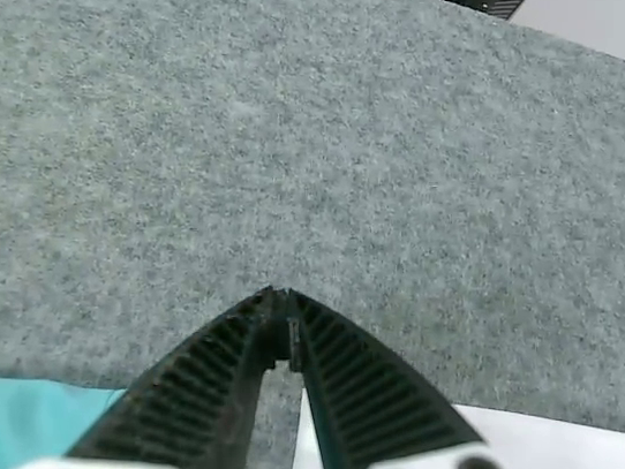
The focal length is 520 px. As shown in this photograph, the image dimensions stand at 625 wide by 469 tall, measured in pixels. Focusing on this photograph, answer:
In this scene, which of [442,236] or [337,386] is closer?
[337,386]

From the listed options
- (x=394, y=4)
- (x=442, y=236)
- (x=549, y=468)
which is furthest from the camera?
(x=394, y=4)

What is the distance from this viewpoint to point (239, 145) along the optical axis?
0.23 metres

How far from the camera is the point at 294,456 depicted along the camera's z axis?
184 millimetres

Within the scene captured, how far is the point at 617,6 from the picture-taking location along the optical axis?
0.65 metres

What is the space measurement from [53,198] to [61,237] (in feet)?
0.06

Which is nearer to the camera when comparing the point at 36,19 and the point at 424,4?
the point at 36,19

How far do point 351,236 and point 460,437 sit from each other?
0.15m

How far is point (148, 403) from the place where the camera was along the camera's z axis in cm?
9.4

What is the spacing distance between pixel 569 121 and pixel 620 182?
4.2 centimetres

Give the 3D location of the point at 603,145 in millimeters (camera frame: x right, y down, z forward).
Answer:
(159, -49, 284)

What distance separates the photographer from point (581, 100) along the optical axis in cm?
29.3

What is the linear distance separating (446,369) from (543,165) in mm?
125

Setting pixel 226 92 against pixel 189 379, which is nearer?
pixel 189 379

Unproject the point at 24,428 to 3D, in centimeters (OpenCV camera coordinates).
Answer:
(-9.2, 6.2, 16.9)

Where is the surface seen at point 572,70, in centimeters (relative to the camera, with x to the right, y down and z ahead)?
(15.0, -9.4, 30.0)

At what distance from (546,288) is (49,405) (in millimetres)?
206

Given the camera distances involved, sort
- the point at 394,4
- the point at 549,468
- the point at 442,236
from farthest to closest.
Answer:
the point at 394,4
the point at 442,236
the point at 549,468

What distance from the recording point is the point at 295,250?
220 mm

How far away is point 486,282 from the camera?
9.17 inches

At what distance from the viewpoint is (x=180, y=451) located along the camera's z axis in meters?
0.08

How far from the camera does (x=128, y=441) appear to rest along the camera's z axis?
0.279 ft

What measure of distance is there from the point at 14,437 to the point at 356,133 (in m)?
0.18
